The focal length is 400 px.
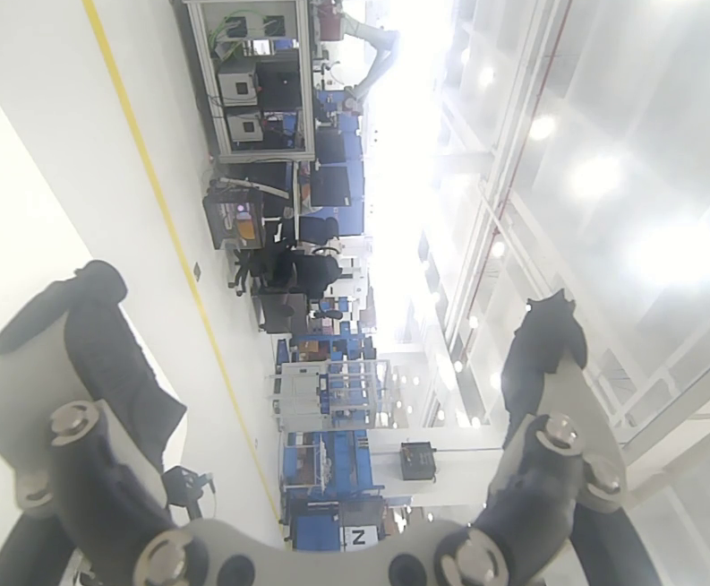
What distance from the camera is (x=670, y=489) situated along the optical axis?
16.220ft

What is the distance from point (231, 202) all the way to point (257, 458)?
3.216 metres

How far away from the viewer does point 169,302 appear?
2.469m

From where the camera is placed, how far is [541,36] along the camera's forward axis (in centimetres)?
493.3

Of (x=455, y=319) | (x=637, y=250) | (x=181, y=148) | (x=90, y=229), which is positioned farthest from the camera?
(x=455, y=319)

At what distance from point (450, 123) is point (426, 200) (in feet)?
3.965

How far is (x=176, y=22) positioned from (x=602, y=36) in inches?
170.71

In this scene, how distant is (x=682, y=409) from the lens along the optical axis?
422.8 cm

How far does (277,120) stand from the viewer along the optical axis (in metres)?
3.289

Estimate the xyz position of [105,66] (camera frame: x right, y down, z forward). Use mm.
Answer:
(-1187, -1069, 1811)

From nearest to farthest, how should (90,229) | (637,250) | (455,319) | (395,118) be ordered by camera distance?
(90,229), (637,250), (395,118), (455,319)

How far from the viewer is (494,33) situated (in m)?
5.617

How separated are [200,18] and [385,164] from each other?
3525 mm

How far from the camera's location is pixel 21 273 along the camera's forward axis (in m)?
0.415

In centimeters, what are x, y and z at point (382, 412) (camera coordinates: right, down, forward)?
(45.9, 212.0, 713.9)

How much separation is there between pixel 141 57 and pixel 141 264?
1143mm

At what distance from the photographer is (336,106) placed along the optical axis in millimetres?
3540

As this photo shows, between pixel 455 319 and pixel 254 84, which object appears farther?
pixel 455 319

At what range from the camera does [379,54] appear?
3329 mm

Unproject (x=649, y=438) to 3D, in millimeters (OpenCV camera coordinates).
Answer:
(3276, 1626, 4694)

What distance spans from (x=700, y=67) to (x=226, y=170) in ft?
13.509

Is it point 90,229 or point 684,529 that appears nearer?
point 90,229

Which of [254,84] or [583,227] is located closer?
[254,84]
